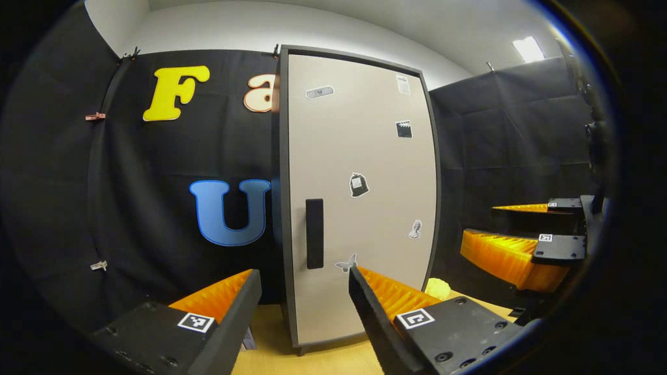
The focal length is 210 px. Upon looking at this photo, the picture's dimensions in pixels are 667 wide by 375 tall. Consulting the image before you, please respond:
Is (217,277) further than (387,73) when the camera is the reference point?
Yes

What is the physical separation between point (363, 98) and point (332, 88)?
71mm

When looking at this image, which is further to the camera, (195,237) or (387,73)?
(195,237)

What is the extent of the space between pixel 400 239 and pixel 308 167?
0.909 ft

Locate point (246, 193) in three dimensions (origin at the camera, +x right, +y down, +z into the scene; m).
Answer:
(-0.330, 0.032, 0.743)

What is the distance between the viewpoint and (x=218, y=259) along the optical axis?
68.1 centimetres

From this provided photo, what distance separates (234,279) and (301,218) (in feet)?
0.79

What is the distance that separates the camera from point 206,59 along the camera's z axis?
656mm

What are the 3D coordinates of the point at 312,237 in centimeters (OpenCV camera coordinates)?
(-3.5, 10.0, 35.3)

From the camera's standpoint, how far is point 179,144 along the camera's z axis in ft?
2.04

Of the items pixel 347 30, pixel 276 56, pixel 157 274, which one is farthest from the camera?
pixel 347 30

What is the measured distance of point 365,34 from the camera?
1210 mm

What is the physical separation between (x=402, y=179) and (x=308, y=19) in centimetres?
148.3

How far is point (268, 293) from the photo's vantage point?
766 millimetres

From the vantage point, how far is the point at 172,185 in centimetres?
60.8

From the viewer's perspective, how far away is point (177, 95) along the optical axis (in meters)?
0.60

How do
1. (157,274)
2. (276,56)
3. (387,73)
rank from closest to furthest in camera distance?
(387,73)
(157,274)
(276,56)

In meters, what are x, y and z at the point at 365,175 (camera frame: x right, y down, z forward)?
(0.063, -0.027, 0.404)

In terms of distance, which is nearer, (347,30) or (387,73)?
(387,73)

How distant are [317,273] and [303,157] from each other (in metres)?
0.26

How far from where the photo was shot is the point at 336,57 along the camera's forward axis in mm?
384

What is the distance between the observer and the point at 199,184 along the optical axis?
66.2 centimetres

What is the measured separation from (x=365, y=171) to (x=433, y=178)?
200mm
